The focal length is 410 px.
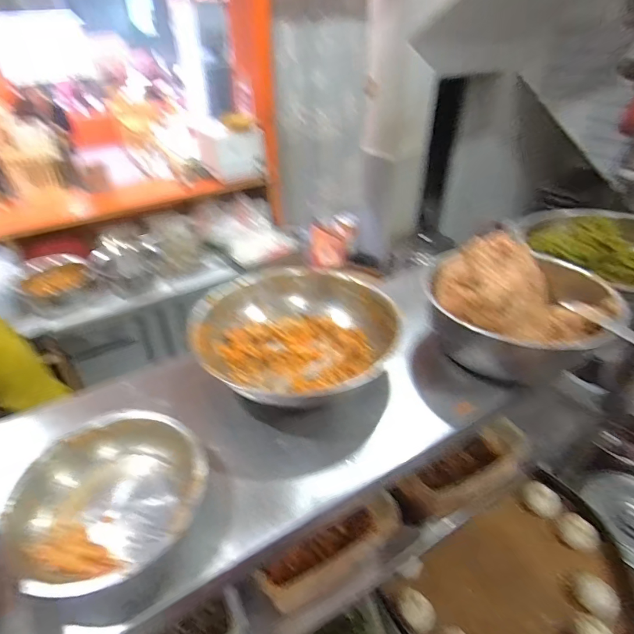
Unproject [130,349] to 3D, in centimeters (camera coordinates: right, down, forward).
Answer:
(-79.0, 13.8, 168.1)

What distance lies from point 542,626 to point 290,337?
0.625 metres

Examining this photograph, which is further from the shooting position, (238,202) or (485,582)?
(238,202)

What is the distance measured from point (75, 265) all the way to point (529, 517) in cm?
162.4

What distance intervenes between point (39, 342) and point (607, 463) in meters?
1.939

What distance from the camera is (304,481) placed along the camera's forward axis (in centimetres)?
39.2

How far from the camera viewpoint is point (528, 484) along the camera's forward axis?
0.817 meters

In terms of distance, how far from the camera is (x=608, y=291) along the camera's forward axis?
49.4cm

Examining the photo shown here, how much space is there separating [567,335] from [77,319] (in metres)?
1.610

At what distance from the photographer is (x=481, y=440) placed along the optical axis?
664 millimetres

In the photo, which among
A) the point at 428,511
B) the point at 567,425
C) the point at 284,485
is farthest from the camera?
the point at 567,425

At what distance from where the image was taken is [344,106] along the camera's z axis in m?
2.117

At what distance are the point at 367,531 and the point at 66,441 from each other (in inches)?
16.13

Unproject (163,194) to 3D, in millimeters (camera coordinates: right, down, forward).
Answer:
(-696, -551, 1837)

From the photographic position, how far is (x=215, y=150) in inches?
72.71

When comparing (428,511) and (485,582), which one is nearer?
(428,511)

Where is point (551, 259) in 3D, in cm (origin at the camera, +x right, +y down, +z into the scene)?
(30.9, -7.5, 55.9)

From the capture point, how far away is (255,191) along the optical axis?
1999mm

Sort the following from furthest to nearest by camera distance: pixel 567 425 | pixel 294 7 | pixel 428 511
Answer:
pixel 294 7
pixel 567 425
pixel 428 511

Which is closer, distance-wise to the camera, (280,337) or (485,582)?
(280,337)

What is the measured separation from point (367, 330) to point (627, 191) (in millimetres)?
2273

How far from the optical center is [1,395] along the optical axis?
761 mm

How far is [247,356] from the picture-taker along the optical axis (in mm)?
532
